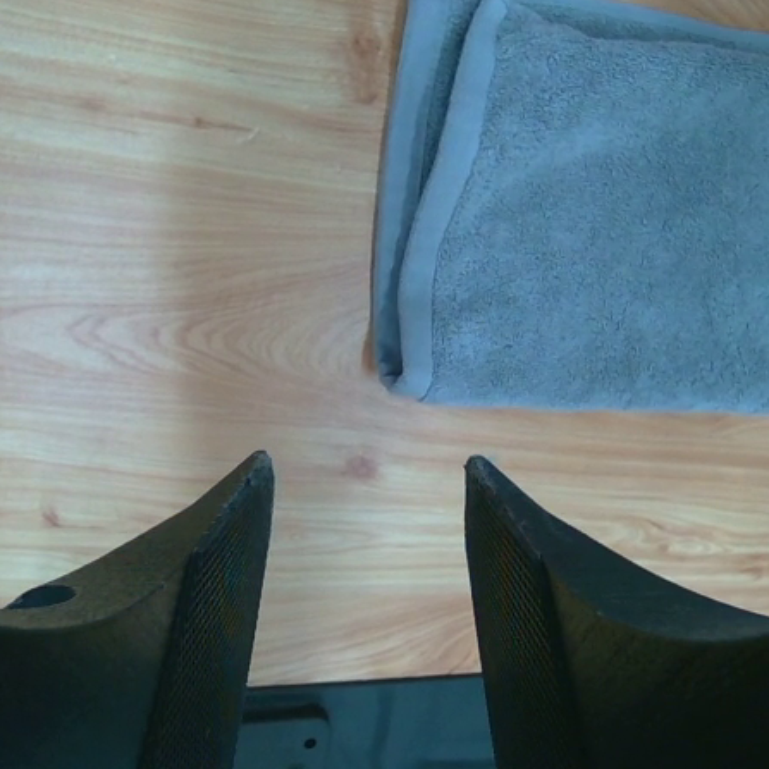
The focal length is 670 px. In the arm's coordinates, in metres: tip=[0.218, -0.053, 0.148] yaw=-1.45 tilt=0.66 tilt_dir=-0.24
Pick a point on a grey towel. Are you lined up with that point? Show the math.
Grey towel: at (645, 210)
Where the gripper would land if it went straight down: (280, 347)
Error right in the image ≈ 0.159 m
Error up in the image ≈ 0.057 m
Image right, in the arm's axes = (cos(yaw), sin(yaw)) = (cos(-1.45), sin(-1.45)) = (0.121, -0.993)
Image up, in the arm's axes = (-sin(yaw), cos(yaw)) = (0.993, 0.121)
Move = error right · image right + error up · image up = 0.159 · (0.121, -0.993) + 0.057 · (0.993, 0.121) = (0.076, -0.151) m
Goal = tip + move = (0.218, -0.053) + (0.076, -0.151) = (0.294, -0.204) m
Length of the move = √(0.076² + (-0.151)²) = 0.169 m
Lined up (within 0.02 m)? 0.169 ≥ 0.02, so no
